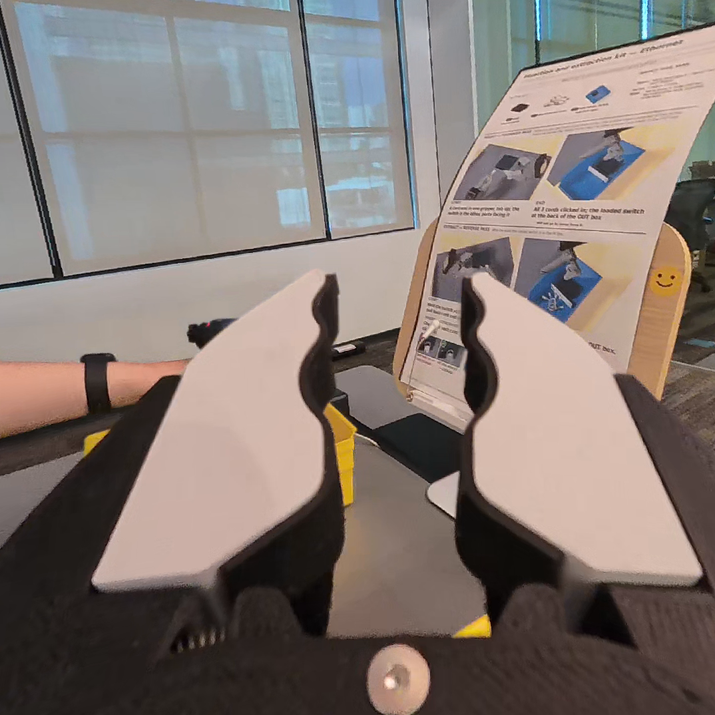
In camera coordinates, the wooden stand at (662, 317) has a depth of 0.40 metres.
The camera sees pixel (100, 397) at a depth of 0.63 metres.
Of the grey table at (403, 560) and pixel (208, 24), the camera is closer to the grey table at (403, 560).
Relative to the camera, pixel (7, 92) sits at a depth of 2.58 metres.
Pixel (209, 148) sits 3.07 metres from the camera.
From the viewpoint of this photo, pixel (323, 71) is 3.29 metres away.
